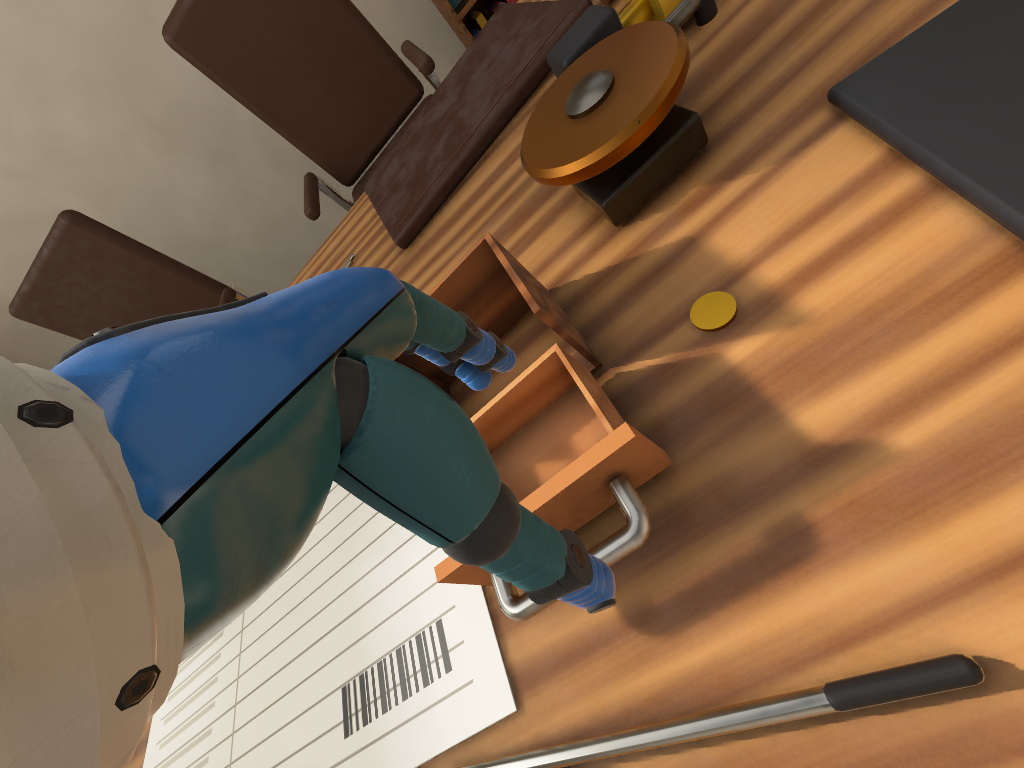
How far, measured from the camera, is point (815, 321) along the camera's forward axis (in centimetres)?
29.9

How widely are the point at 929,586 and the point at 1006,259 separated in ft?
0.65

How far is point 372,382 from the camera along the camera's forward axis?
0.08 metres

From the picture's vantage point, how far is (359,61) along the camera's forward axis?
61.01 inches

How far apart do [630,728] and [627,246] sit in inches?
16.10

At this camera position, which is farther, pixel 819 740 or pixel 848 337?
pixel 848 337

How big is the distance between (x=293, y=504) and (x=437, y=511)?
0.03 metres

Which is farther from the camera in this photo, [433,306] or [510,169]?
[510,169]

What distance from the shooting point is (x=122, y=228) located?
7.870 ft

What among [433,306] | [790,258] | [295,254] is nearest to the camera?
[433,306]

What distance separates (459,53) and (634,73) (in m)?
2.59

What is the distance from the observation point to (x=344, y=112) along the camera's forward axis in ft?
5.38

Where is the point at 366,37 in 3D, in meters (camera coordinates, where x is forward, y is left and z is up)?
(1.511, 0.533, 1.268)

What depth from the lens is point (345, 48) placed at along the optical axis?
4.960 feet

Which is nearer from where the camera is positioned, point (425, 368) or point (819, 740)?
point (819, 740)

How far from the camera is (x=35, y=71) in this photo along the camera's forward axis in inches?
74.53

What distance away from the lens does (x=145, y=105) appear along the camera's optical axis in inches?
82.19

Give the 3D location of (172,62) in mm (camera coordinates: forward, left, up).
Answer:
(2018, 1660, 1572)

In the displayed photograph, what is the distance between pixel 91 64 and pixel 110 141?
1.088ft

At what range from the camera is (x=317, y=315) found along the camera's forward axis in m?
0.09

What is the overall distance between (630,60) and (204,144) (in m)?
2.79

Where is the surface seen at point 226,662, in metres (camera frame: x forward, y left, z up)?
(0.605, 0.418, -0.408)

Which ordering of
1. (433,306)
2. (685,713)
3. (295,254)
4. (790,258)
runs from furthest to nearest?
(295,254)
(790,258)
(685,713)
(433,306)
